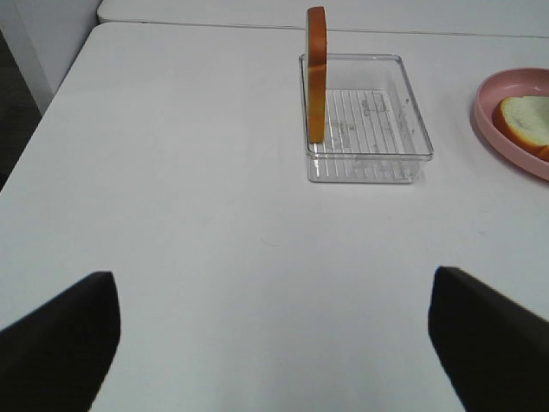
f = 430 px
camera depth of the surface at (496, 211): 46.1cm
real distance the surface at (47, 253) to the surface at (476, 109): 51.5cm
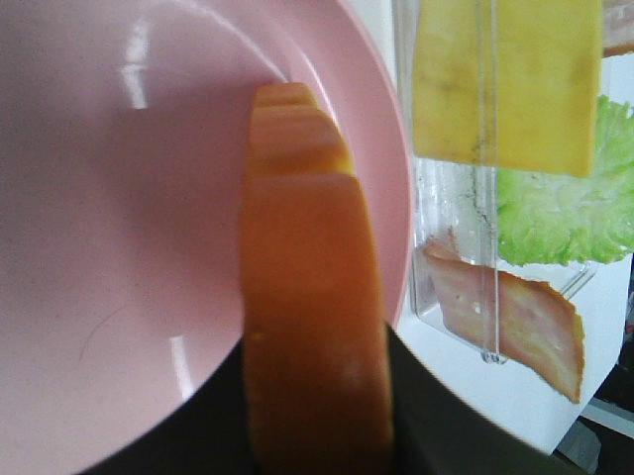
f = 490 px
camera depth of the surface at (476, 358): 34.2cm
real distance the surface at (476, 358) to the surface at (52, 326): 28.3cm
